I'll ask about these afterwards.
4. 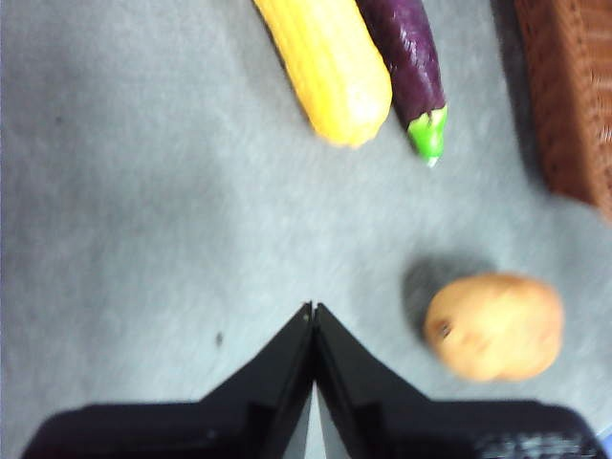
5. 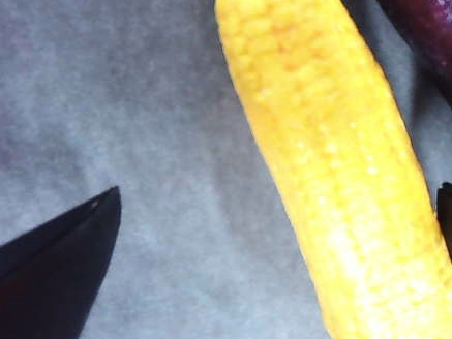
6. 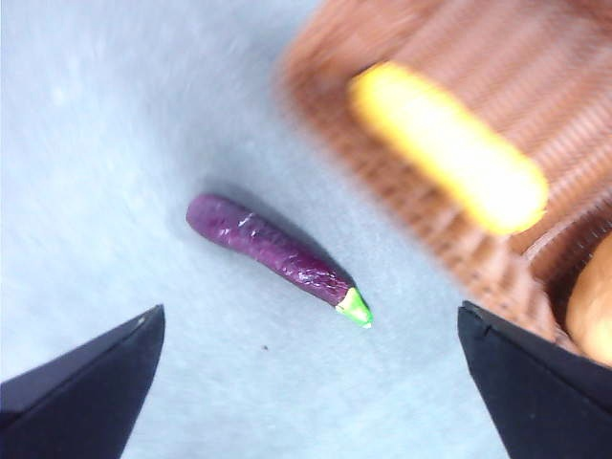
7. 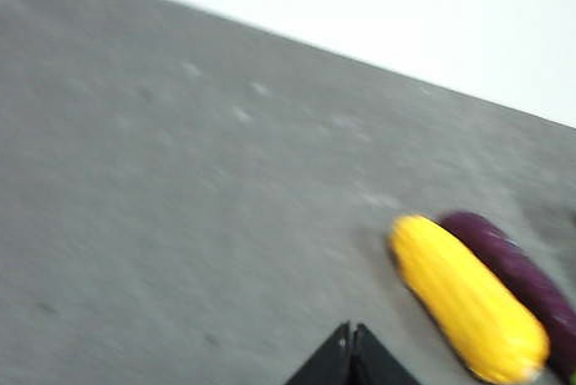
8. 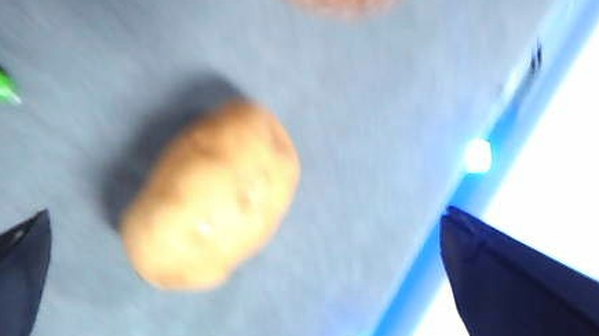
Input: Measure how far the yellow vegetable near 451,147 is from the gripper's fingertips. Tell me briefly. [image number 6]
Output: Around 17.9 cm, I'd say.
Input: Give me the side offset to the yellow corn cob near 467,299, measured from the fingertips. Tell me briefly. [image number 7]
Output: I'd say 6.6 cm right.
